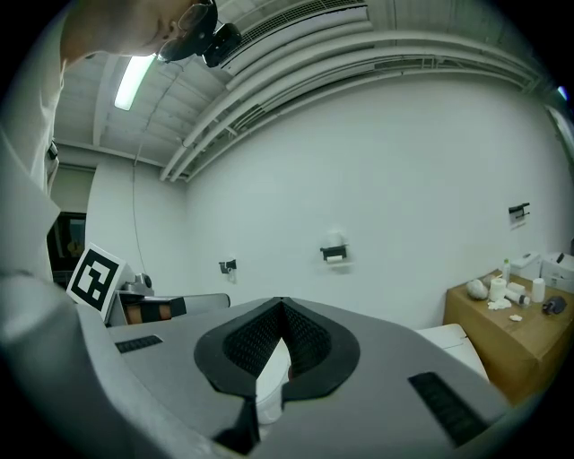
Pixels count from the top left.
farther of pixel <269, 181> and pixel <189, 236>: pixel <189, 236>
measured depth of pixel <227, 247>: 1.44 m
greater camera distance (pixel <300, 282>, pixel <396, 282>): pixel <300, 282>
pixel <401, 194> depth estimate: 0.74 m
pixel <203, 208> depth from viewpoint: 1.72 m
true distance pixel <227, 247> to pixel <396, 282>: 1.59 m
